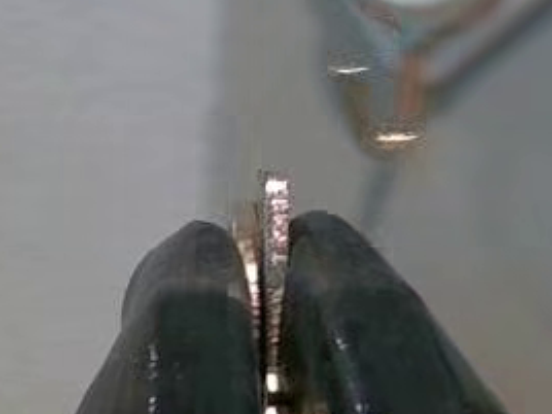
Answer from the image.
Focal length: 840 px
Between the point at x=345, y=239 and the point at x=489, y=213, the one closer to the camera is the point at x=345, y=239.
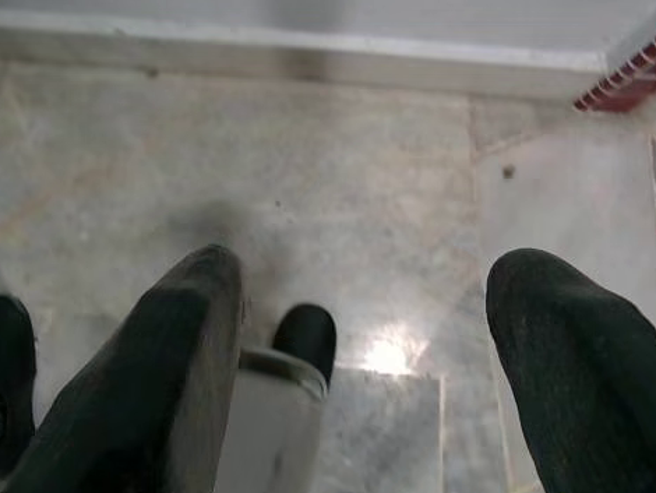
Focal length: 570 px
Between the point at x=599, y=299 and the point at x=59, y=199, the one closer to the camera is the point at x=599, y=299.
